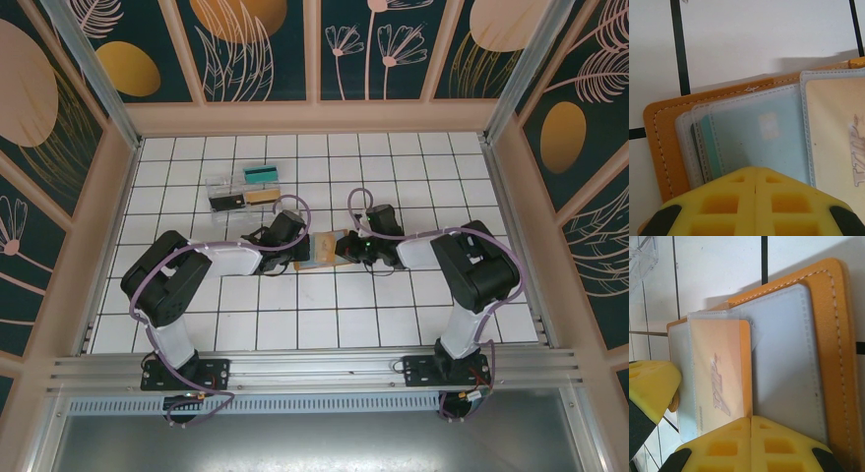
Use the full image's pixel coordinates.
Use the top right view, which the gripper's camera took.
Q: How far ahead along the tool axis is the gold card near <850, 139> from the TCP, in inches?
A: about 1 inch
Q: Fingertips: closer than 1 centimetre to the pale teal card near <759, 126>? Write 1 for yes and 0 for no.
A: 0
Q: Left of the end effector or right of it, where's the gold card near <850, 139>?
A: right
